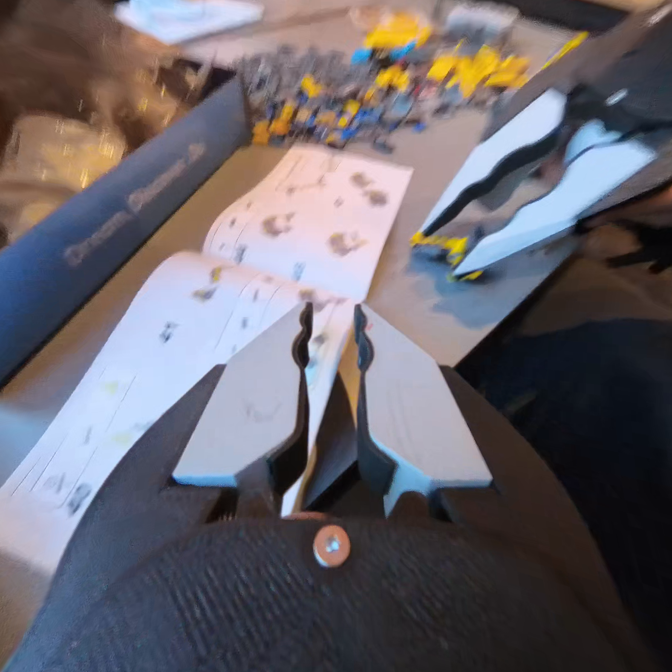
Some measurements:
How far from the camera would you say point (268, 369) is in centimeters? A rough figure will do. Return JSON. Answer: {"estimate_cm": 9}
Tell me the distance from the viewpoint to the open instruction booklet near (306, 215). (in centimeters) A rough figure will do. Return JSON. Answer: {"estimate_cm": 25}
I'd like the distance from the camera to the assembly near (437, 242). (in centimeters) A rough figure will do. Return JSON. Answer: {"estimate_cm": 23}
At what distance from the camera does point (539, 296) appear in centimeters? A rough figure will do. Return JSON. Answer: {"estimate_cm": 32}
